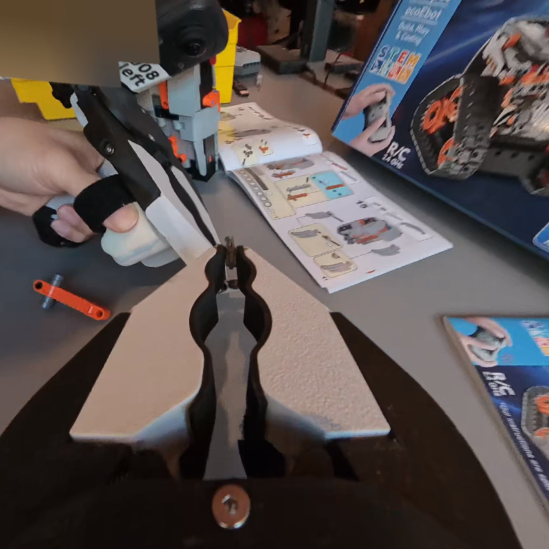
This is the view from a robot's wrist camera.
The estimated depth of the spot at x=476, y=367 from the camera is 0.203 metres.
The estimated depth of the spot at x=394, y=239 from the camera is 0.288 metres.
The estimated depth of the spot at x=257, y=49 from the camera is 0.674 metres.
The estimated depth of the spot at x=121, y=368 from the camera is 0.074 metres.
